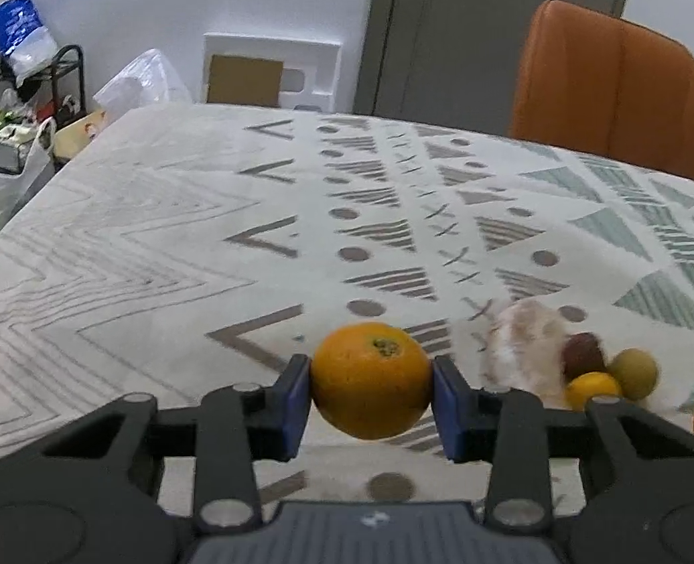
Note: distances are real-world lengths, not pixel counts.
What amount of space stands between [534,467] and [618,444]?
0.02 metres

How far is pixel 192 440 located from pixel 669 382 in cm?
25.5

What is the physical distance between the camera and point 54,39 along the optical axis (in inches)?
55.85

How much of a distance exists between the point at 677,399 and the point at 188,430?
0.25 metres

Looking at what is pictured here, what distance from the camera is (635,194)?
42.3 centimetres

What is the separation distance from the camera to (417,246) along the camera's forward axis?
0.30 metres

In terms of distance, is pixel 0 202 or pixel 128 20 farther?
pixel 128 20

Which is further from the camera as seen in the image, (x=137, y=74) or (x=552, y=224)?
(x=137, y=74)

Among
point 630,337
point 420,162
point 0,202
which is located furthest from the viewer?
point 0,202

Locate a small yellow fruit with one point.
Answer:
[593,388]

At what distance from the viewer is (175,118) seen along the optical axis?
421 millimetres

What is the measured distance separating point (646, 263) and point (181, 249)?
321 millimetres

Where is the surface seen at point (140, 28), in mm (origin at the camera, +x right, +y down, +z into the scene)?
(-723, -851, 1443)

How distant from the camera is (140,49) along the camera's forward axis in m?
1.49

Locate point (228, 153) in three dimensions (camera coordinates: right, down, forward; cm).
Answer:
(-9.3, -9.9, 37.3)

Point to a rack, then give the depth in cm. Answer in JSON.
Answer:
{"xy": [80, 76], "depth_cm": 149.8}

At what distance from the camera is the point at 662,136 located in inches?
28.54

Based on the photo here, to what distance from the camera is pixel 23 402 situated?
17.5 centimetres

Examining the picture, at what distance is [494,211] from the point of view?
1.109ft
